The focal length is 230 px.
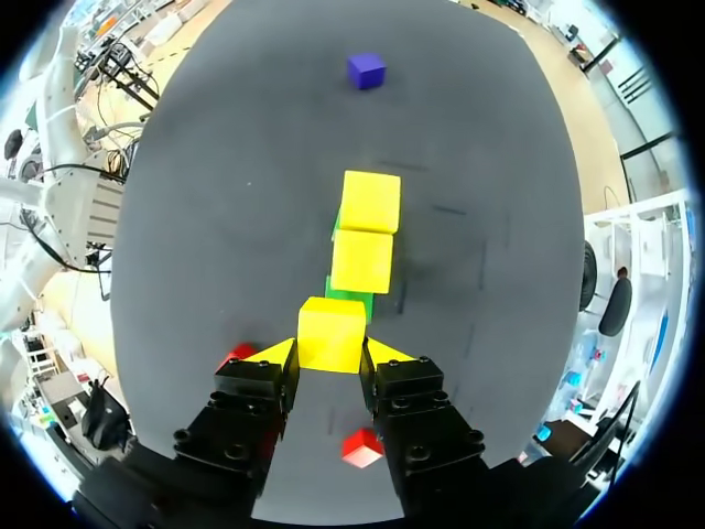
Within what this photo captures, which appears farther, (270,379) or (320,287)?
(320,287)

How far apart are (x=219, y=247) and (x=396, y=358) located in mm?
196

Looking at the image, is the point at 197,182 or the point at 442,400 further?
the point at 197,182

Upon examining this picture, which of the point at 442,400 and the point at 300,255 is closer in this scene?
the point at 442,400

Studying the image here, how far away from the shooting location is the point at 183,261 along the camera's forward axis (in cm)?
21.1

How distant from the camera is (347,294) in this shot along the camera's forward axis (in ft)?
0.469

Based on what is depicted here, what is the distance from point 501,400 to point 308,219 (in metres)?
0.312

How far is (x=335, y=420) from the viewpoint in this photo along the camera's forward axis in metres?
0.200

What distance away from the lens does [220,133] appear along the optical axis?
8.44 inches

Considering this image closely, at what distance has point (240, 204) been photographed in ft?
0.690

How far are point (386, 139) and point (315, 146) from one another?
0.070 metres

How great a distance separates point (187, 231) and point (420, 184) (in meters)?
0.243

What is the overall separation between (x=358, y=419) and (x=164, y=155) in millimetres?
387

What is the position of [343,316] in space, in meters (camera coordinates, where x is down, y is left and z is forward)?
(0.027, -0.003, 0.101)

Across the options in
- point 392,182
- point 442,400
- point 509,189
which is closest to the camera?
point 442,400

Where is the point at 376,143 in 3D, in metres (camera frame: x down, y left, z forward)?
(-0.110, -0.038, 0.207)

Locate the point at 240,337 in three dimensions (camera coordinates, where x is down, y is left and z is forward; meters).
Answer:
(0.080, 0.095, 0.206)

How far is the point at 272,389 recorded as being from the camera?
62 mm

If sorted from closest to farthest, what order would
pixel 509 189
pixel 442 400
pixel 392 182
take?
pixel 442 400, pixel 392 182, pixel 509 189

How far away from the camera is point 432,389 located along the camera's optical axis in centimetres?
6.2

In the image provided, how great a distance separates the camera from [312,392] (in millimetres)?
202

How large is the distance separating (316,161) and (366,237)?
0.128 metres

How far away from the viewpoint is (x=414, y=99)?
0.679ft
